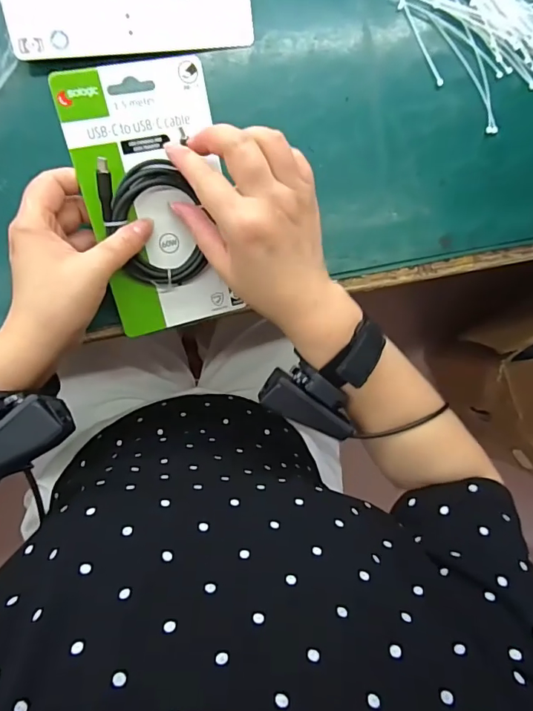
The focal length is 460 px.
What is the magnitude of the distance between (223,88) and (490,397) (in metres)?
0.85

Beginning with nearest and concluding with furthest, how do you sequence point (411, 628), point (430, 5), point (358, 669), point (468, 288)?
point (358, 669), point (411, 628), point (430, 5), point (468, 288)

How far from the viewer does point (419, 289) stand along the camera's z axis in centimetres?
117.9

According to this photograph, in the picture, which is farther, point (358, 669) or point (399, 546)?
point (399, 546)

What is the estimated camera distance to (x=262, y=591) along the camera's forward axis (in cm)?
24.9

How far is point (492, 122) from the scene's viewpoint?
397 mm

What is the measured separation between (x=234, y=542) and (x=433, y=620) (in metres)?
0.12

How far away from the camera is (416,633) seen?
0.25m

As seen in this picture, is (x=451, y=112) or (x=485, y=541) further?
(x=451, y=112)

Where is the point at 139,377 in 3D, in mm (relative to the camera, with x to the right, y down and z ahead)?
(-152, 26, 553)

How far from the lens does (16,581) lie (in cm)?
26.2

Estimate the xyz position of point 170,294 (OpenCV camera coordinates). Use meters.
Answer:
(-0.075, -0.048, 0.360)

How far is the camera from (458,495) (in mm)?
343

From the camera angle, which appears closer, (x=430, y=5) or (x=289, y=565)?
(x=289, y=565)

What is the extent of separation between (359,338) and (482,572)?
167 millimetres

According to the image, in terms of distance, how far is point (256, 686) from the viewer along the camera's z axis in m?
0.20

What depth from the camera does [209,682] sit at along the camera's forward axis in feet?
0.67

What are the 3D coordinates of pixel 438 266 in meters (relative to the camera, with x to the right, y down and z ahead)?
(0.150, -0.078, 0.405)

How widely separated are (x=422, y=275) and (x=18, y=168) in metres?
0.34

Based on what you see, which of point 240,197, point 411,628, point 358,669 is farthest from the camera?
point 240,197

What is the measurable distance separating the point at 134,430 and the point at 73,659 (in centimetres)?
26.3

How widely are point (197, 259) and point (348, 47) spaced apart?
223mm

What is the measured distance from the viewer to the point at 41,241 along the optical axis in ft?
0.96
